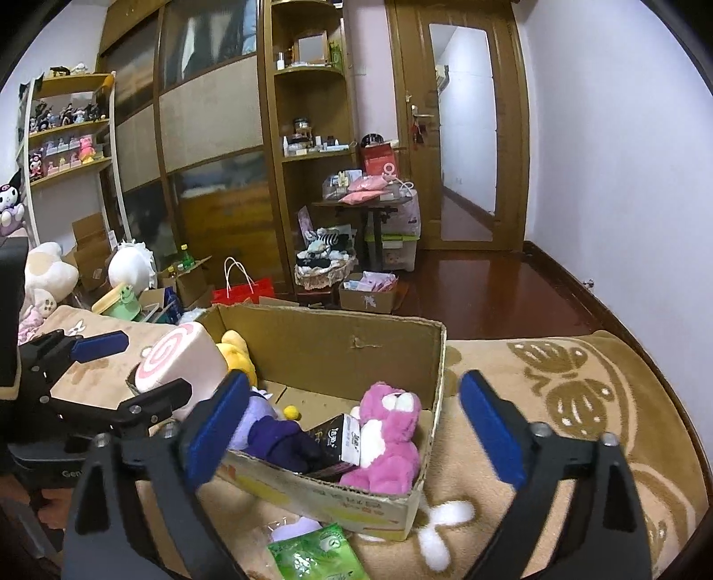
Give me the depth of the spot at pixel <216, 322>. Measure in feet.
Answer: 0.9
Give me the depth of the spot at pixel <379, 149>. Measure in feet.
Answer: 4.6
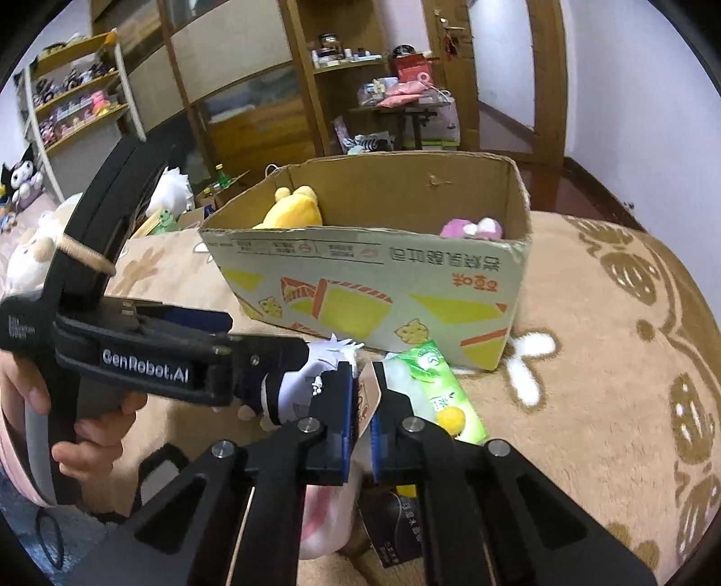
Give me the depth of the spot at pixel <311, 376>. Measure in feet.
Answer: 0.5
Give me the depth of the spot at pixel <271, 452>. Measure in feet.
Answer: 0.2
